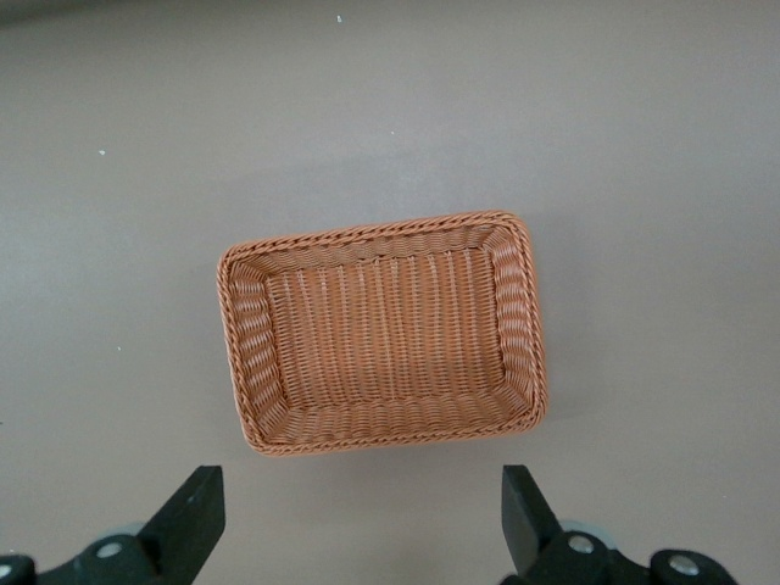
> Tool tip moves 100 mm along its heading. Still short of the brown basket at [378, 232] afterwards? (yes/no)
Yes.
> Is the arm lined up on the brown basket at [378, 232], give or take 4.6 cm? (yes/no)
No.
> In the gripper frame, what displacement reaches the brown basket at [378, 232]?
7 mm to the left, 102 mm up and 353 mm forward.
